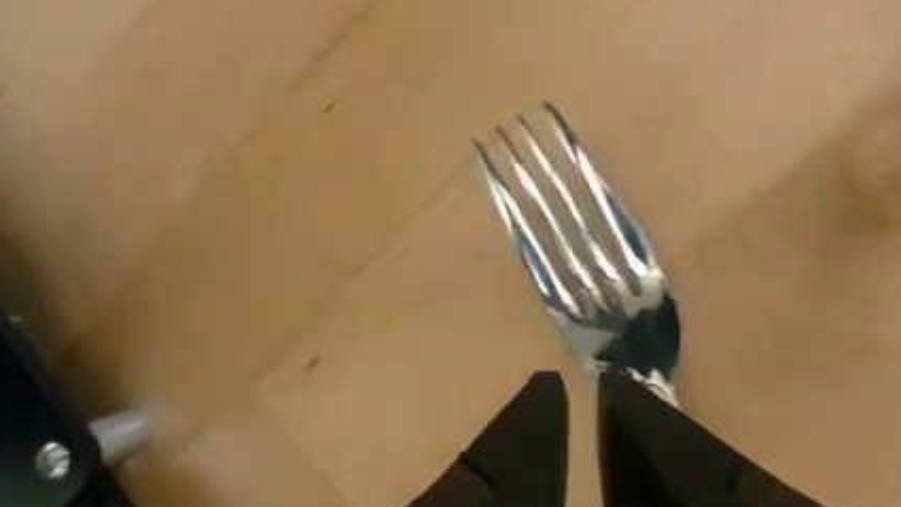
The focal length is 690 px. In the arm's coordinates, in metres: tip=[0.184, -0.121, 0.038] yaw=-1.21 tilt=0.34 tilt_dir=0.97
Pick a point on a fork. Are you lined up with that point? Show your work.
Fork: pixel (577, 259)
Where the gripper would land: (590, 327)
Error right in the picture ≈ -0.004 m
Error up in the picture ≈ 0.019 m
Picture right, in the arm's axes = (cos(yaw), sin(yaw)) = (cos(-1.21), sin(-1.21)) = (0.353, -0.936)
Picture up, in the arm's axes = (-sin(yaw), cos(yaw)) = (0.936, 0.353)
Move = error right × picture right + error up × picture up = -0.004 × (0.353, -0.936) + 0.019 × (0.936, 0.353) = (0.016, 0.010) m
New position = tip + move = (0.184, -0.121) + (0.016, 0.010) = (0.200, -0.111) m
Distance to move = √(0.016² + 0.010²) = 0.019 m
Lined up (within 0.02 m)? 0.019 < 0.02, so yes
